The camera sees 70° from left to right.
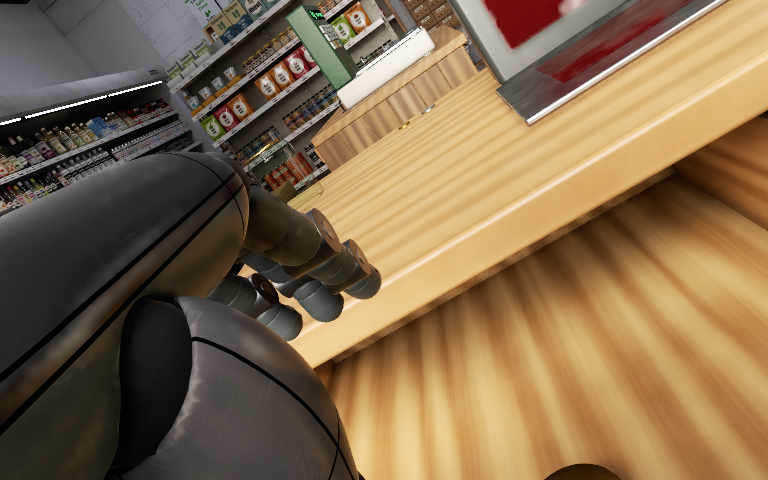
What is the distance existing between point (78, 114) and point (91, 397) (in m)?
6.323

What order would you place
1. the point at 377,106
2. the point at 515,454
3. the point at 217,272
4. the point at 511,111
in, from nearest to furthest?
the point at 217,272 → the point at 515,454 → the point at 511,111 → the point at 377,106

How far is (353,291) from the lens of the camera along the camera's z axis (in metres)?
0.227

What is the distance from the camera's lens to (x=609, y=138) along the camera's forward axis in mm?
368

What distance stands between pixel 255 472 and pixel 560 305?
21.45 inches

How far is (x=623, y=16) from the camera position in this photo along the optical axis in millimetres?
597

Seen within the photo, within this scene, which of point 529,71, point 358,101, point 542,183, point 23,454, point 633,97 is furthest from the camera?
point 358,101

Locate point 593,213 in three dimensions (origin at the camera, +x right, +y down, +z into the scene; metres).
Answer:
(0.265, -0.034, 0.695)

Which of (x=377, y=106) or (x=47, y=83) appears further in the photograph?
(x=47, y=83)

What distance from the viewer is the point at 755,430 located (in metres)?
0.351

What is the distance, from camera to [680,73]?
0.387 m

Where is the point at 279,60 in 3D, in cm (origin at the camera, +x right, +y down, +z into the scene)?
(-90.8, -156.0, 477.0)

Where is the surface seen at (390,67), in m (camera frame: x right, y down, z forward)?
(0.025, -0.665, 2.115)

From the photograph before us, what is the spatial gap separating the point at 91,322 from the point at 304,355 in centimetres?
36.8

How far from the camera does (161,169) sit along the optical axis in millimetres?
114

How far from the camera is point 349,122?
206.7 cm

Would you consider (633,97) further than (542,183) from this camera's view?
Yes

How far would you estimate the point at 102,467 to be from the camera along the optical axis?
0.234ft

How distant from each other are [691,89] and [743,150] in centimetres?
13.1

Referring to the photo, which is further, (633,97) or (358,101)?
(358,101)

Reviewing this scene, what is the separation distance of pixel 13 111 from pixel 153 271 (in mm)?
4909

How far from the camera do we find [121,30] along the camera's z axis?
6.663 metres

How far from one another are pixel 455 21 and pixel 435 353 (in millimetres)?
6050
